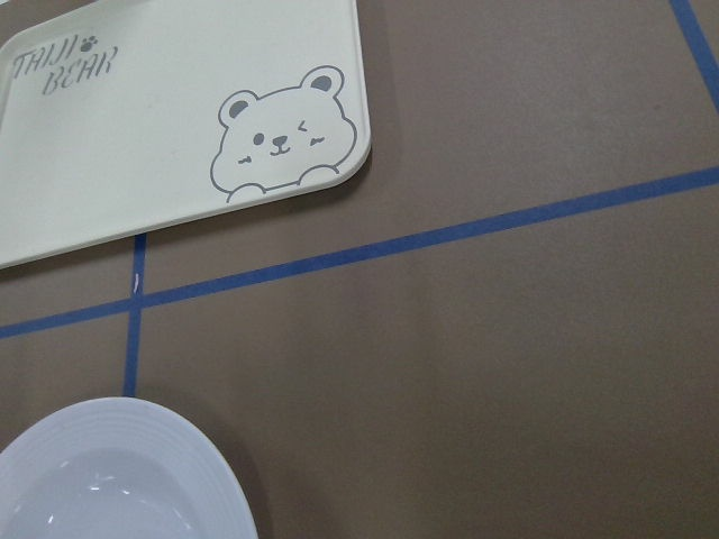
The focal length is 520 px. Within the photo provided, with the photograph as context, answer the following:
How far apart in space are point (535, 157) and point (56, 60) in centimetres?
46.4

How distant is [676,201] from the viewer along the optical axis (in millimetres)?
284

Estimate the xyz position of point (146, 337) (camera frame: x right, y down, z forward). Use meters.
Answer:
(-0.149, 0.048, 0.362)

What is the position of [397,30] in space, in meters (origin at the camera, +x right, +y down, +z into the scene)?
(0.027, -0.176, 0.386)

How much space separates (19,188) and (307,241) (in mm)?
290

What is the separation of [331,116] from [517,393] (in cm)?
22.7

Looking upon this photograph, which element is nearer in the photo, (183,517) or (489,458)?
(489,458)

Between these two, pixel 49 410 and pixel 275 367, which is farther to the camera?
pixel 49 410

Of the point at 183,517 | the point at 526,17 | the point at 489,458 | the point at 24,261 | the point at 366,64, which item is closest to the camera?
the point at 489,458

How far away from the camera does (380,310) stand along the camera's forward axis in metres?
0.316

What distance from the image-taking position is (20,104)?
19.61 inches

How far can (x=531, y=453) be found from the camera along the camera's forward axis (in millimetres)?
265

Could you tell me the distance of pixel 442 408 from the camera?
286 millimetres

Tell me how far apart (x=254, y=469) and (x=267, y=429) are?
0.024 metres

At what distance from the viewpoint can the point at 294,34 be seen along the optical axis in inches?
16.38

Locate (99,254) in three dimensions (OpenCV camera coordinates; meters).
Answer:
(-0.202, -0.011, 0.402)

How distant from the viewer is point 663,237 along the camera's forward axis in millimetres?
280

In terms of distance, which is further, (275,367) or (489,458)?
(275,367)

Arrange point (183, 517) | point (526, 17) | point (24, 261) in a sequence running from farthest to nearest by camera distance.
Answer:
point (24, 261) → point (526, 17) → point (183, 517)

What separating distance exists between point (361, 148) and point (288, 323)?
12.6cm

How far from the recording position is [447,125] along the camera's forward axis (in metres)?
0.345

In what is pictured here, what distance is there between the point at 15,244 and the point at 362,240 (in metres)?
0.304

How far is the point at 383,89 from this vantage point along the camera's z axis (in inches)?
14.63
